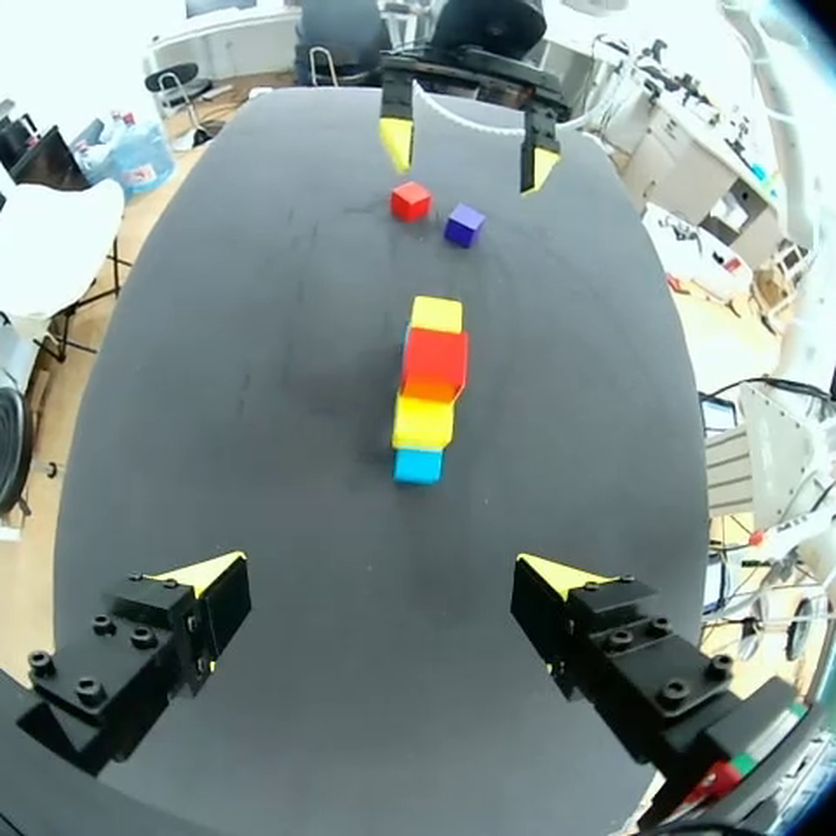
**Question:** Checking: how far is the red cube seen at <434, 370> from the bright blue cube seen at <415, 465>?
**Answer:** 9.3 cm.

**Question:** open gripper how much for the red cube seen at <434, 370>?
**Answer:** 3.3 cm.

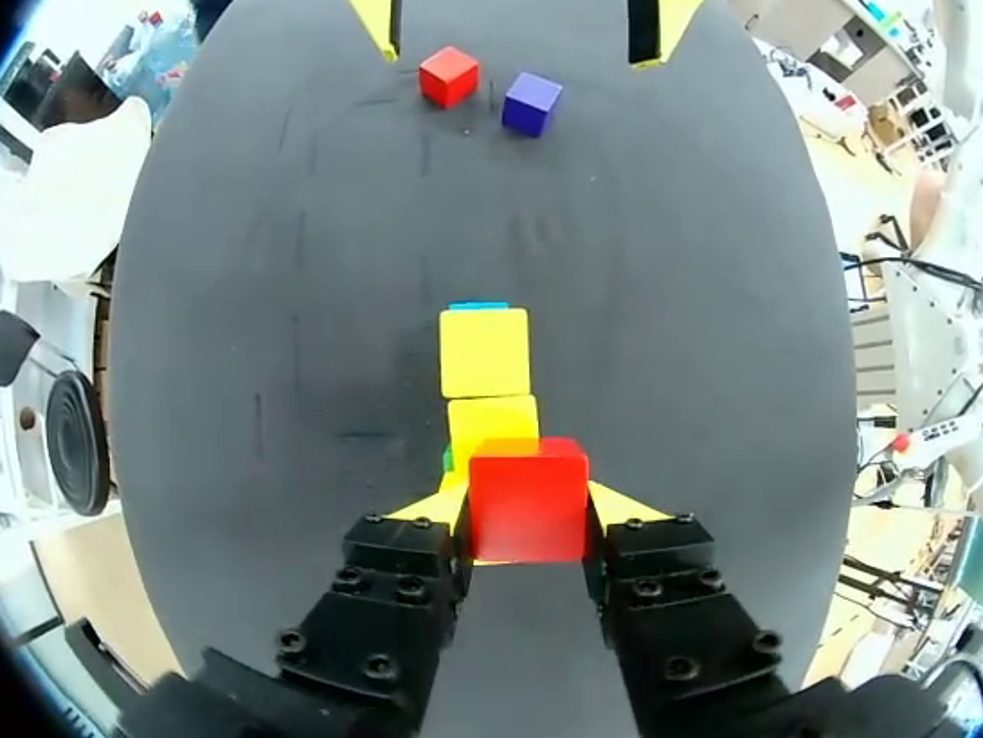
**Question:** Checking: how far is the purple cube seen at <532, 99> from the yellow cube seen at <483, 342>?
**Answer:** 17.9 cm.

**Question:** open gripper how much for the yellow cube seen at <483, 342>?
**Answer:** 3.0 cm.

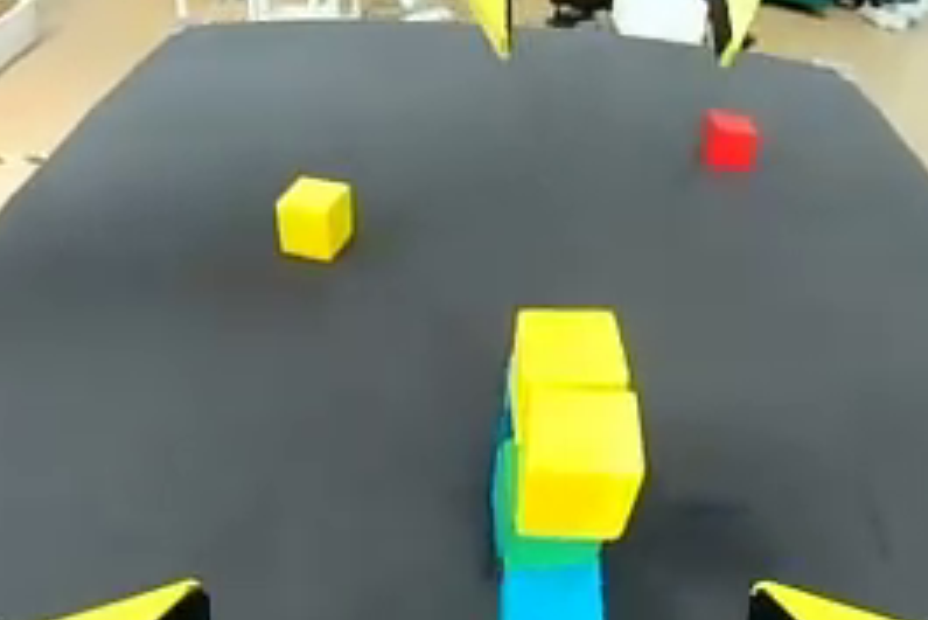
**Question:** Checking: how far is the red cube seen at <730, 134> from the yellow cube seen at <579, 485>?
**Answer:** 35.8 cm.

